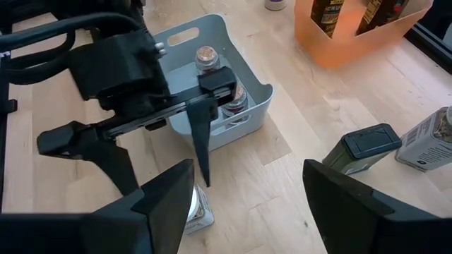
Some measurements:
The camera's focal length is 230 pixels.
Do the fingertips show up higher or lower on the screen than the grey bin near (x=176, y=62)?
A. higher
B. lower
B
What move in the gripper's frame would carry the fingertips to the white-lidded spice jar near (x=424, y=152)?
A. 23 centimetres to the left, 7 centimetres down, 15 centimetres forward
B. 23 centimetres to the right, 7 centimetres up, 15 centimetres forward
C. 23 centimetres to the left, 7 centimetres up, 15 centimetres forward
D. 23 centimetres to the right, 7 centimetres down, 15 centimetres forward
D
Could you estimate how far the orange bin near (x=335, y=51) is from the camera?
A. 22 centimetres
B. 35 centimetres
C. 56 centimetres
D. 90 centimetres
B
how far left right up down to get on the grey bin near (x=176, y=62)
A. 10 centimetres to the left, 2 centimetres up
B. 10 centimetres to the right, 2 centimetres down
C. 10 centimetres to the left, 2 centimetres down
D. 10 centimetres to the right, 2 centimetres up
A
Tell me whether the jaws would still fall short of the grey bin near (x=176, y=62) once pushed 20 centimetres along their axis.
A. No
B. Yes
B
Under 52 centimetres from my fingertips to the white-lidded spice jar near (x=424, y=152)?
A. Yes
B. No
A
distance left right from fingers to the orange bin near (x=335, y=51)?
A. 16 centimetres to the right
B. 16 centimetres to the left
A
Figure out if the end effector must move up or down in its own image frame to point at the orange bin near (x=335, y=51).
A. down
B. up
B
